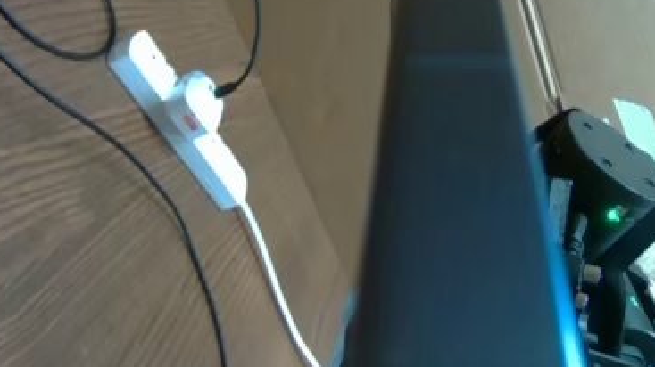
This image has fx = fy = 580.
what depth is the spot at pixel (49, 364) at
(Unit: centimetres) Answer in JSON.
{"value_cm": 37.9}

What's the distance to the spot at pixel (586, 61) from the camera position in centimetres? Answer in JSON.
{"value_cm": 88.7}

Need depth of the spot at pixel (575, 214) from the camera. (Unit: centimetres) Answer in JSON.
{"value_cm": 24.2}

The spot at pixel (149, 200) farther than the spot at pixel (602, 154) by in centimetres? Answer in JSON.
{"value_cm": 30.3}

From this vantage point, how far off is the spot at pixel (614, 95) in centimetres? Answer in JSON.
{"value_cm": 89.6}

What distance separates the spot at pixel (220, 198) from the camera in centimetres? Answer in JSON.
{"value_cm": 66.3}

